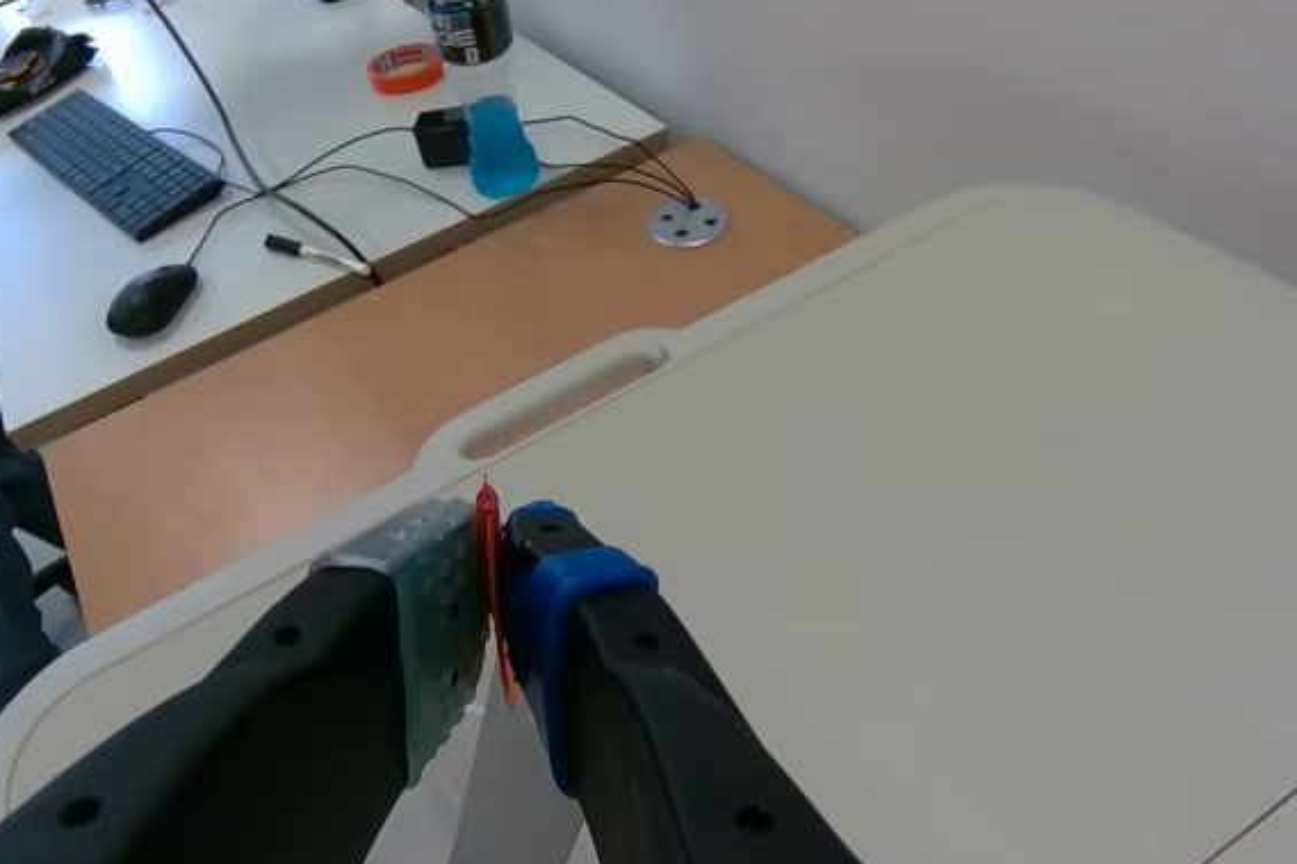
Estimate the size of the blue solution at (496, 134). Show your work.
True span ≈ 9.0 cm
Edges: (487, 98), (511, 195)
Span in pixels = √((511 - 487)² + (195 - 98)²) = 100 px
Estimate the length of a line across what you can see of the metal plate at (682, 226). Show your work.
True span ≈ 7.0 cm
Edges: (650, 223), (728, 223)
Span in pixels = 728 - 650 = 78 px
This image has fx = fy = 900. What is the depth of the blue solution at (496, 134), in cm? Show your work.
Depth = focal length · true span / span in pixels = 900 · 9.0 / 100 = 81.0 cm
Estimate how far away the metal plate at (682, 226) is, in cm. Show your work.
Depth = focal length · true span / span in pixels = 900 · 7.0 / 78 = 80.8 cm
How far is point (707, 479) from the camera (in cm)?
35.1
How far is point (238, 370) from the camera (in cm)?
78.0
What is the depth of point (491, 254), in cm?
83.1
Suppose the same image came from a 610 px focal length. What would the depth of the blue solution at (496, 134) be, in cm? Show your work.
Depth = focal length · true span / span in pixels = 610 · 9.0 / 100 = 54.9 cm
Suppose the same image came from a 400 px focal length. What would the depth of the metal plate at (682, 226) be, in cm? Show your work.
Depth = focal length · true span / span in pixels = 400 · 7.0 / 78 = 35.9 cm
